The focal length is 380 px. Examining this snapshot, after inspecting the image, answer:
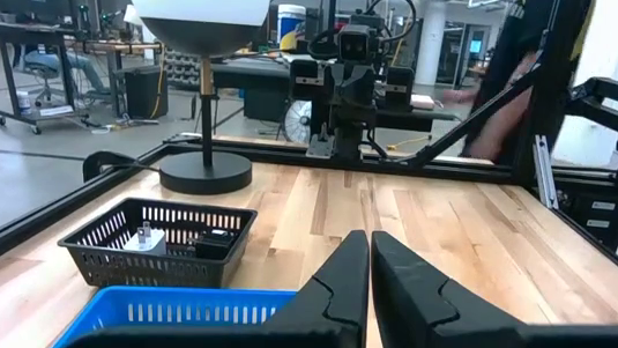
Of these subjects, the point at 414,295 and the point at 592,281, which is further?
the point at 592,281

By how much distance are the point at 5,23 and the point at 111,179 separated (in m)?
4.113

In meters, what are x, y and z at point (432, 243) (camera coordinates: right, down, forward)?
(0.206, 0.115, 0.606)

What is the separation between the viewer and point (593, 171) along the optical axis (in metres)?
0.905

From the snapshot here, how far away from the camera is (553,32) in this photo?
717 millimetres

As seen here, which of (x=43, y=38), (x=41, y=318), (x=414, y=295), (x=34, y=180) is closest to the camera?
(x=414, y=295)

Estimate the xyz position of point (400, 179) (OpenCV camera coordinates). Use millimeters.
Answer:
(220, 14, 885)

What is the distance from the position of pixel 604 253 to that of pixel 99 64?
5.093 m

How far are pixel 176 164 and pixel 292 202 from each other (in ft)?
0.911

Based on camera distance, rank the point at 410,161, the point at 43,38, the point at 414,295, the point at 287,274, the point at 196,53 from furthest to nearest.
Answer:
the point at 43,38, the point at 410,161, the point at 196,53, the point at 287,274, the point at 414,295

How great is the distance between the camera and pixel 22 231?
1.723 ft

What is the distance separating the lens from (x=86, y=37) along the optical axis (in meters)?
4.075

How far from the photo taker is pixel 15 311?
39.5cm

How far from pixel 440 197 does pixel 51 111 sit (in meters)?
4.229

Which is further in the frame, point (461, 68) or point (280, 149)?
point (461, 68)

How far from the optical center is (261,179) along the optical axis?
839 millimetres

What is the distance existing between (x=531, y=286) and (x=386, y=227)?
0.243 metres

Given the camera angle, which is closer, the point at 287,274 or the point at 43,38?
the point at 287,274

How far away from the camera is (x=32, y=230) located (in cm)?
54.2

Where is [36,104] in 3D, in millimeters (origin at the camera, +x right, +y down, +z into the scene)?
(-2747, -699, 3972)

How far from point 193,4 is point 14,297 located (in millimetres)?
470

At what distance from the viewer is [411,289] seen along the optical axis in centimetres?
6.8

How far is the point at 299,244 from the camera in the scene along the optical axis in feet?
1.917
